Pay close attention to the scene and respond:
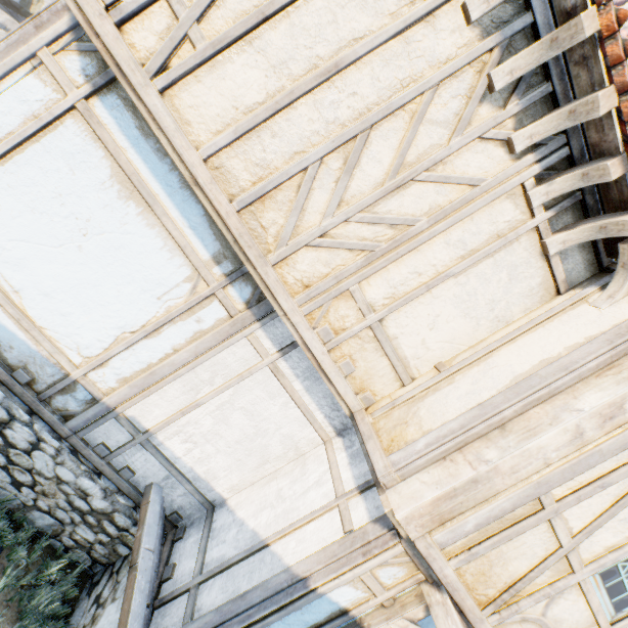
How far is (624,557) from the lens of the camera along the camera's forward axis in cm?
279

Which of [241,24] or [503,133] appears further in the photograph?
[503,133]

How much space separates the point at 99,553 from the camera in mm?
4089

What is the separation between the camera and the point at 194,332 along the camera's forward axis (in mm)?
3598

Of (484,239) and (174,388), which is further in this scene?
(174,388)

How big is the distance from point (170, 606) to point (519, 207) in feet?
17.3

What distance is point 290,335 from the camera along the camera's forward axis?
12.3 feet

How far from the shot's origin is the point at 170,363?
11.9ft

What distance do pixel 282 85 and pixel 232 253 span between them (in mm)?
1550

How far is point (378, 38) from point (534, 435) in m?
3.12

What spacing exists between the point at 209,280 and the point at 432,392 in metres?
2.49

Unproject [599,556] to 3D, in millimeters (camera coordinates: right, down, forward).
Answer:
(2448, 2081, 2802)

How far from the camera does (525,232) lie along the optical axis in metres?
3.03

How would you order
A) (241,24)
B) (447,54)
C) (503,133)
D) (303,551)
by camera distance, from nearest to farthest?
(241,24) < (447,54) < (503,133) < (303,551)

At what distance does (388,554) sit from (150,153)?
410cm

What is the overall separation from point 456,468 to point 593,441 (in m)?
1.00

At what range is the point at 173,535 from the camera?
13.9 feet

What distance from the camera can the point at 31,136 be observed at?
2.87 meters

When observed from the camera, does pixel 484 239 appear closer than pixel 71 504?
Yes

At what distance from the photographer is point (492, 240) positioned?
3.06m

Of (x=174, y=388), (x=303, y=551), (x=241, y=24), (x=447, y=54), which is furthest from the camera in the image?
(x=174, y=388)

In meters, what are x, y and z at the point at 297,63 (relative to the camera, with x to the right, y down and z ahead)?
(-0.13, -1.88, 2.46)

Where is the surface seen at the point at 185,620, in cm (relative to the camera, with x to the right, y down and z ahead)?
(-123, 294, 314)
